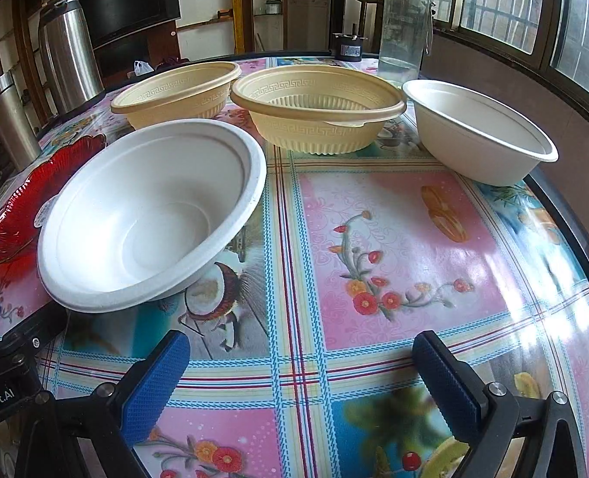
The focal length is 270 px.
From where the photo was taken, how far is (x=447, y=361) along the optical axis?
0.074 m

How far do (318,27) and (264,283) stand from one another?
2.359 meters

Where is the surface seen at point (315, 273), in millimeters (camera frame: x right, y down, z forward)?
(11, 17, 133)

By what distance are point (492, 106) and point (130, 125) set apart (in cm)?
42.0

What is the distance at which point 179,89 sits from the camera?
0.278 meters

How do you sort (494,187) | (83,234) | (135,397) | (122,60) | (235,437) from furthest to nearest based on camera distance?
(122,60)
(494,187)
(83,234)
(235,437)
(135,397)

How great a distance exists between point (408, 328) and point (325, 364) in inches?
1.70

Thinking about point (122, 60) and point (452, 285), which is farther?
point (122, 60)

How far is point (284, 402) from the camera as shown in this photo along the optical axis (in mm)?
93

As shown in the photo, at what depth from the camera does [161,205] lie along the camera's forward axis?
0.549ft

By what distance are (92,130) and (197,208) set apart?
1.040 feet

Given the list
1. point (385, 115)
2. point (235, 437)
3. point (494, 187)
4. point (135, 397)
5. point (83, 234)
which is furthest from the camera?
point (494, 187)

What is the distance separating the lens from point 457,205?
166mm

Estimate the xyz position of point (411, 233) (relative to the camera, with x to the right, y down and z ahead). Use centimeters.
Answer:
(7.1, -0.4, 15.0)

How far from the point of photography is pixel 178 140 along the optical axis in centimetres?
15.2

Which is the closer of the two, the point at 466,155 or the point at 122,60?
the point at 466,155

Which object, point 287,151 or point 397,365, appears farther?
point 287,151

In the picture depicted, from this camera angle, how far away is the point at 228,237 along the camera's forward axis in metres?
0.092

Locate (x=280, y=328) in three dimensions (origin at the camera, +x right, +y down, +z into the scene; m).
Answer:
(-0.007, 0.040, 0.115)

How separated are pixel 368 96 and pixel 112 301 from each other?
258 millimetres

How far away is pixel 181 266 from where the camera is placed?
0.084m

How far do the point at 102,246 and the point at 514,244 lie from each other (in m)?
0.271

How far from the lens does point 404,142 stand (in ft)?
0.720
